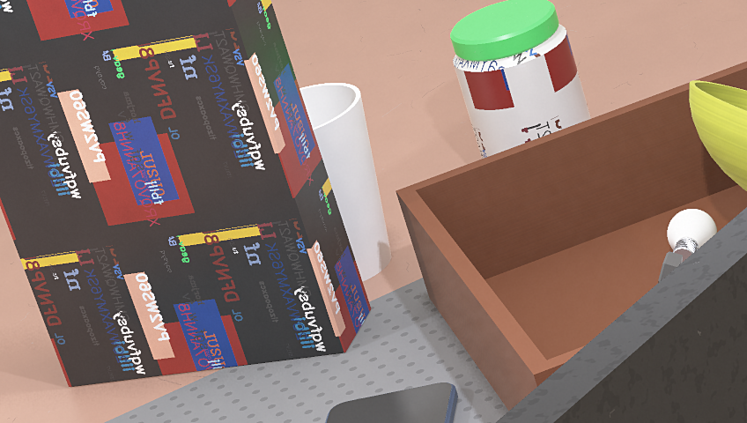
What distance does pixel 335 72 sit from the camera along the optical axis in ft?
6.819

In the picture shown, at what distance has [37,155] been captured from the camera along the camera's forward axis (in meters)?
1.605

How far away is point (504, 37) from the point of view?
169.5 centimetres

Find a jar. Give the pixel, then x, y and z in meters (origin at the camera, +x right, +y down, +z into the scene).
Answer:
[516,74], at (0.092, -0.088, 1.701)

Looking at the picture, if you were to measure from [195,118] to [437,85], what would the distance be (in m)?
0.452

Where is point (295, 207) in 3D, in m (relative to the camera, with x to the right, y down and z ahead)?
(-0.046, -0.002, 1.569)

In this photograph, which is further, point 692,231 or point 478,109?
point 478,109

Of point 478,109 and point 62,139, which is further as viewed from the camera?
point 478,109

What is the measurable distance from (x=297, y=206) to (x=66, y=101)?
15.2 cm

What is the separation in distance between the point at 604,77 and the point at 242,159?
0.420 metres

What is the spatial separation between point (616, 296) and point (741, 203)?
0.396 ft

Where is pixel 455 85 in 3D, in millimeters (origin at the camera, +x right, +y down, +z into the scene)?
(61, -94, 1974)

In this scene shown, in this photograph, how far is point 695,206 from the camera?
1.645 meters

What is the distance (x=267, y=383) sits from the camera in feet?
5.247

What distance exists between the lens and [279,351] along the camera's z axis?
161.9 cm

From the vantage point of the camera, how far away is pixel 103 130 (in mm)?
1583

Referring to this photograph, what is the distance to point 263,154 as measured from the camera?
1.559 metres
